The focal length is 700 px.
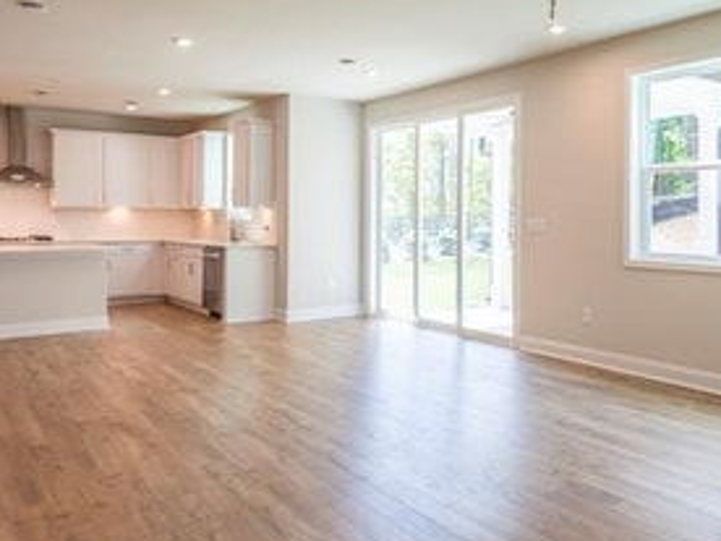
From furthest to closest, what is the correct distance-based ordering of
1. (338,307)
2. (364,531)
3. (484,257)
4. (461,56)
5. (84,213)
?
(84,213), (338,307), (484,257), (461,56), (364,531)

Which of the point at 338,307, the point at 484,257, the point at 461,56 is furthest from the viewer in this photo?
the point at 338,307

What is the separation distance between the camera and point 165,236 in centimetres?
1072

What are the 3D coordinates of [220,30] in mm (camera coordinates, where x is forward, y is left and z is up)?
(5271, 1007, 1807)

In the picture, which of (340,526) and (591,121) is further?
(591,121)

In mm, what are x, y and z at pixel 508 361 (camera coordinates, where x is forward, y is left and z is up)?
(5777, -1246, -733)

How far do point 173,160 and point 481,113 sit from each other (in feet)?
17.2

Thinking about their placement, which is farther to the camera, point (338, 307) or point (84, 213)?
point (84, 213)

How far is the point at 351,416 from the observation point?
438cm

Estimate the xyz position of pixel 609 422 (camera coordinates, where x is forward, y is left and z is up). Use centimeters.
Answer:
(406, -148, -87)

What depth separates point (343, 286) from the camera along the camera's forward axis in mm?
8536

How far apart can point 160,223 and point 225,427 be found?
6.92 m

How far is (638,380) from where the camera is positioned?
198 inches

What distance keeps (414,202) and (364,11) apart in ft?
11.3

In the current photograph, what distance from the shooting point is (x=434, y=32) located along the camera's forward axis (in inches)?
201

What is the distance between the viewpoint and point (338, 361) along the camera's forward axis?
5.93 metres

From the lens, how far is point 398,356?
20.0ft

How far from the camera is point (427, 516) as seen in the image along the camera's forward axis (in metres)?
2.98

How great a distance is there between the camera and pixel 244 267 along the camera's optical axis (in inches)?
321

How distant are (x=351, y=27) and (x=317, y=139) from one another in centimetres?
321

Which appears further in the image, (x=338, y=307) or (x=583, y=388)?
(x=338, y=307)

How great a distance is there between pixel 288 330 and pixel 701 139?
4.51m

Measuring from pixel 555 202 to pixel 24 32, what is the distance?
4.35 metres
